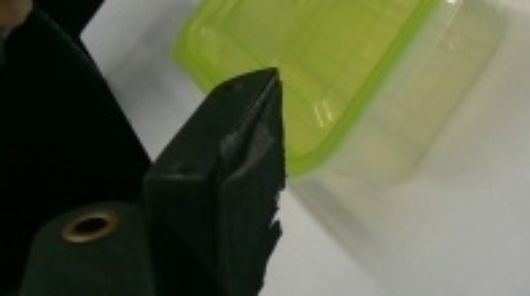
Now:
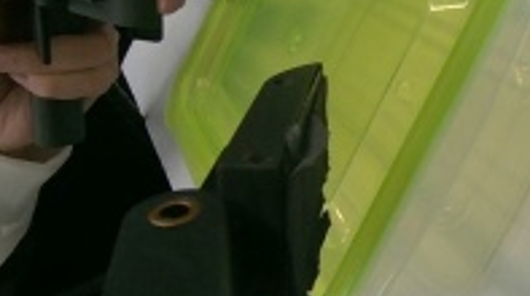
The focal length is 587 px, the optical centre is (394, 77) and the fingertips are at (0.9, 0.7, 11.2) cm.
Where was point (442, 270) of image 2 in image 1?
[383, 167]
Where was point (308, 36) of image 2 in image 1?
[298, 2]
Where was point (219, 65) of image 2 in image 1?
[223, 18]
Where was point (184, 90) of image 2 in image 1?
[190, 34]
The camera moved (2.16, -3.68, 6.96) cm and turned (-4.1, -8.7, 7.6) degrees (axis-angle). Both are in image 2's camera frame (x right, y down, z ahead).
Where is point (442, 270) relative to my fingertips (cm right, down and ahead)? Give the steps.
In image 1: (383, 167)
Lens distortion: small
With the camera's turn undone = (383, 167) rotated by (4.1, 8.7, -7.6) degrees = (481, 120)
Parallax in y = 120 - 270 = -150 px
Pixels from centre = 120 - 77 = 43 px
Depth = (focal length * move down - pixels from centre * move ahead) / parallax = (587 * (-3.68) - 43 * 6.96) / (-150) = (-2160.16 - 299.28) / (-150) = -2459.44 / (-150) = 16.4 cm
Right of the camera = (x - centre x) * depth / focal length = (442 - 394) * 16.4 / 587 = 1.3 cm
Down from the camera = (y - centre y) * depth / focal length = (270 - 77) * 16.4 / 587 = 5.4 cm
From the fingertips = (right, down, depth) - fingertips = (1.3, 5.4, 16.4) - (0.9, 0.7, 11.2) = (0.4, 4.7, 5.2) cm
Would closing now pinch that exact spot? no
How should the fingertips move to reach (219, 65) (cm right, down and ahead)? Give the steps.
In image 1: (223, 18)
Lens distortion: small
With the camera's turn undone = (223, 18) rotated by (4.1, 8.7, -7.6) degrees = (306, -5)
Parallax in x = 306 - 219 = 87 px
Pixels from centre = 306 - 394 = -88 px
Depth = (focal length * move right - pixels from centre * move ahead) / parallax = (587 * 2.16 - (-88) * 6.96) / 87 = (1267.92 - (-612.48)) / 87 = 1880.4 / 87 = 21.6 cm
Right of the camera = (x - centre x) * depth / focal length = (219 - 394) * 21.6 / 587 = -6.4 cm
Down from the camera = (y - centre y) * depth / focal length = (65 - 77) * 21.6 / 587 = -0.4 cm
From the fingertips = (right, down, depth) - fingertips = (-6.4, -0.4, 21.6) - (0.9, 0.7, 11.2) = (-7.3, -1.1, 10.4) cm
Would closing now pinch that exact spot? no
